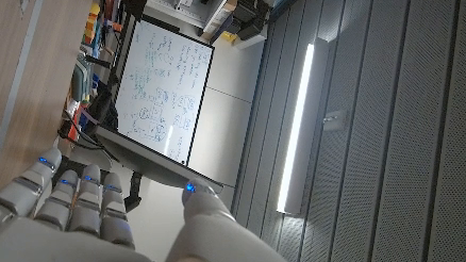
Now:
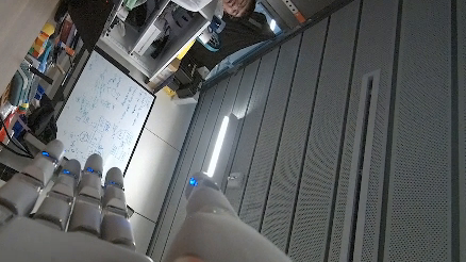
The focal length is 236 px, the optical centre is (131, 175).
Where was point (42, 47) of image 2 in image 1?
[92, 31]
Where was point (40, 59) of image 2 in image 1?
[93, 44]
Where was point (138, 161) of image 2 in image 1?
[205, 125]
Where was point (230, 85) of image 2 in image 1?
[309, 2]
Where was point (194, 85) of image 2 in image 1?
[259, 19]
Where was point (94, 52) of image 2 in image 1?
[139, 20]
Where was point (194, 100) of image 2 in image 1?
[261, 37]
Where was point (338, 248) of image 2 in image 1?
out of view
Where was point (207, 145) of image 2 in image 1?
[288, 87]
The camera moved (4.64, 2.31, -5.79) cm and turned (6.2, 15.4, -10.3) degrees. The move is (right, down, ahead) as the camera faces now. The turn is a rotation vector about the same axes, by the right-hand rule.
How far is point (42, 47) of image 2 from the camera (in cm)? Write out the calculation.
In image 1: (92, 31)
Lens distortion: small, but non-square pixels can throw off triangulation
Depth by eye ≈ 70.9 cm
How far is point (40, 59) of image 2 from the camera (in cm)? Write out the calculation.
In image 1: (93, 44)
Lens distortion: small, but non-square pixels can throw off triangulation
Depth by eye ≈ 82.8 cm
